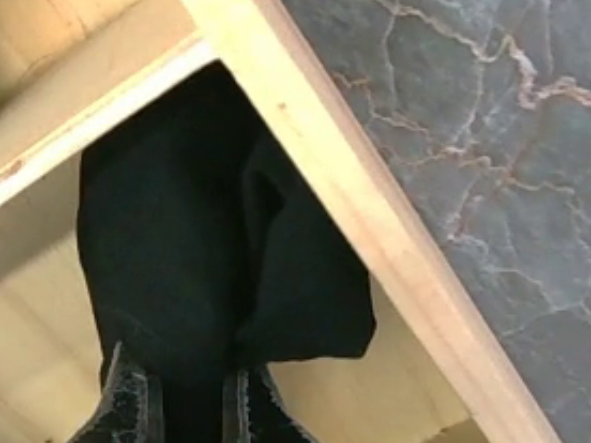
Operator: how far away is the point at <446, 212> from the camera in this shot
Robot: 16.4 centimeters
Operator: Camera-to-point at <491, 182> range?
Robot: 16.2 centimeters
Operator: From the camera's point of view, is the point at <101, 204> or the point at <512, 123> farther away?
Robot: the point at <512, 123>
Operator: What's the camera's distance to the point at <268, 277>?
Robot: 12.5 centimeters
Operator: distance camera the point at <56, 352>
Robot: 16.1 centimeters
